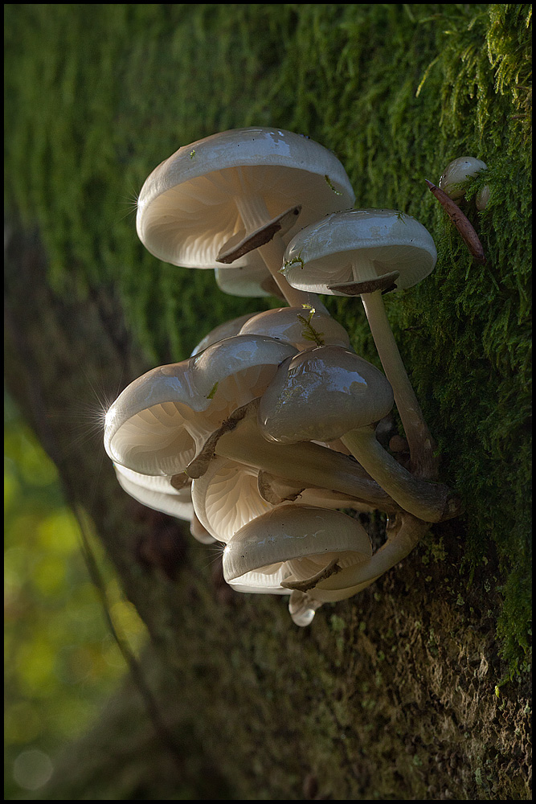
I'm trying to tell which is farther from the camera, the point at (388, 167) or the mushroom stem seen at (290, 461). point at (388, 167)
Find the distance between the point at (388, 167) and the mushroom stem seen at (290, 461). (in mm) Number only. 98
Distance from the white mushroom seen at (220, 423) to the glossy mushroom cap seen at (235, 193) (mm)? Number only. 61
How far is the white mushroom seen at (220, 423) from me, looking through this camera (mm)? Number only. 181
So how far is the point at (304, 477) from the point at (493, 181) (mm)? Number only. 81
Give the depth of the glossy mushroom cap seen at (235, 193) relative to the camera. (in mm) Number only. 198
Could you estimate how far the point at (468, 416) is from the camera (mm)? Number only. 181
